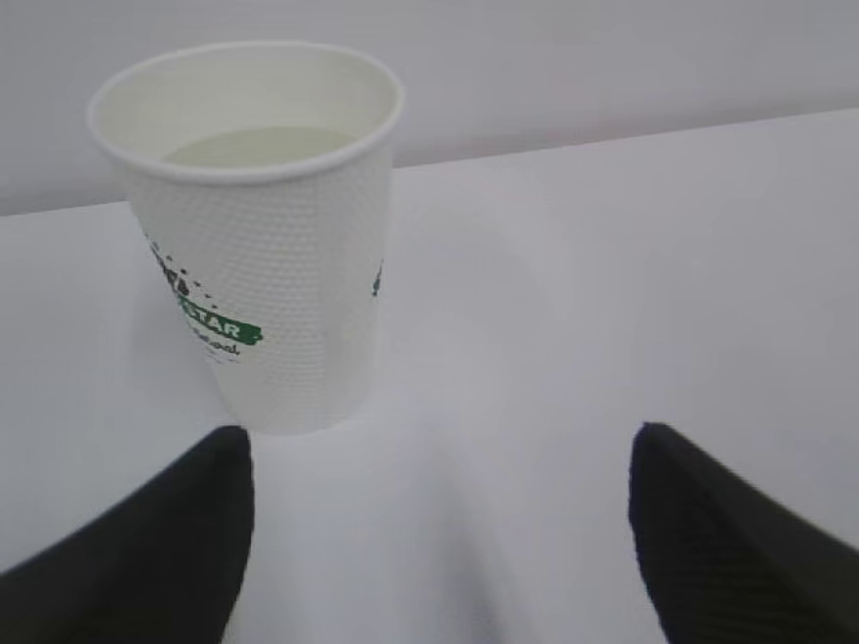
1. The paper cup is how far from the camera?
16.9 cm.
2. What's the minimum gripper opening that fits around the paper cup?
7.4 cm.
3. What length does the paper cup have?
11.6 cm.
